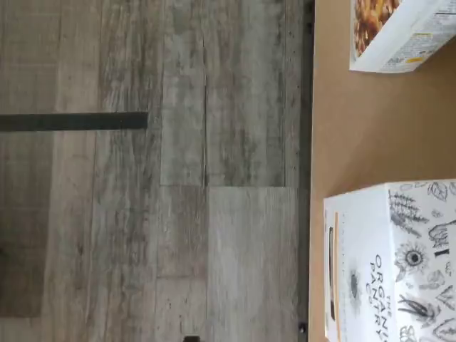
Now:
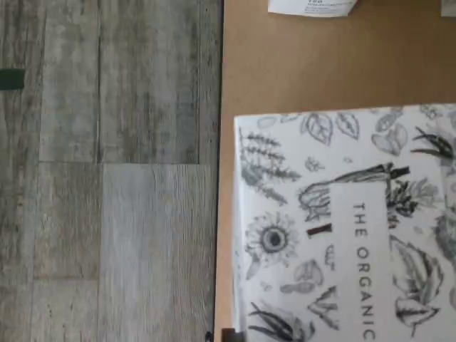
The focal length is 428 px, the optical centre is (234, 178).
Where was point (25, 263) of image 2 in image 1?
[150, 265]
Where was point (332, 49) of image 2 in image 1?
[402, 98]
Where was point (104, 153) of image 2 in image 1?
[209, 178]
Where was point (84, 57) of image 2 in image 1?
[193, 102]
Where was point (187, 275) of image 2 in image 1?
[276, 277]
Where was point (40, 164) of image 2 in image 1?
[161, 187]
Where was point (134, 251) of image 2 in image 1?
[234, 257]
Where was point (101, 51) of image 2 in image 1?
[206, 97]
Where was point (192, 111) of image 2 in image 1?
[279, 144]
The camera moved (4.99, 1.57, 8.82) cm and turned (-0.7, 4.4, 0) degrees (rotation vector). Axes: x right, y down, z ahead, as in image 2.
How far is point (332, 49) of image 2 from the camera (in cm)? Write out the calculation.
Match in image 1: (402, 98)
Lens distortion: small
Corrected for the turn = (402, 98) rotated by (0.7, -4.4, 0) degrees = (365, 95)
Shift in y = 95 - 49 = 46 px
Pixels from centre = 95 - 178 = -83 px
Depth = (focal length · move down - pixels from centre · move ahead) / shift = (428 · 1.57 - (-83) · 8.82) / 46 = (671.96 - (-732.06)) / 46 = 1404.02 / 46 = 30.5 cm
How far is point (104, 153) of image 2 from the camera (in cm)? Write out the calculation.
Match in image 1: (209, 178)
Lens distortion: small
Corrected for the turn = (209, 178) rotated by (0.7, -4.4, 0) degrees = (176, 173)
Shift in x = 176 - 104 = 72 px
Pixels from centre = 176 - 234 = -58 px
Depth = (focal length · move right - pixels from centre · move ahead) / shift = (428 · 4.99 - (-58) · 8.82) / 72 = (2135.72 - (-511.56)) / 72 = 2647.28 / 72 = 36.8 cm
